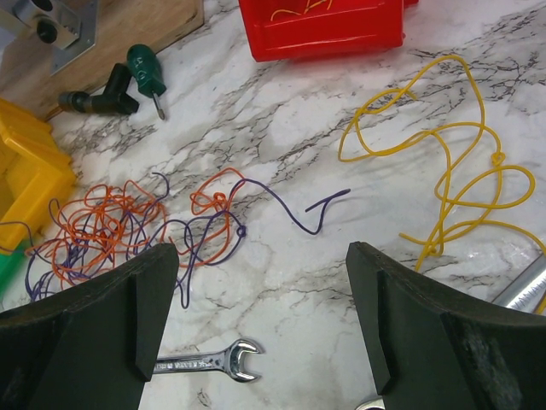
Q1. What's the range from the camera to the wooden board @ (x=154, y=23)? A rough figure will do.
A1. Its depth is about 39 cm.

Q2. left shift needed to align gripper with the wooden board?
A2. Yep

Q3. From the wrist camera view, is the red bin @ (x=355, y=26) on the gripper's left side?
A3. Nope

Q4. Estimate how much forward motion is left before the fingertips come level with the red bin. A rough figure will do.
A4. I'd say 16 cm.

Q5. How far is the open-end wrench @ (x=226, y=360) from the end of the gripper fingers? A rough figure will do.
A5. Close to 14 cm.

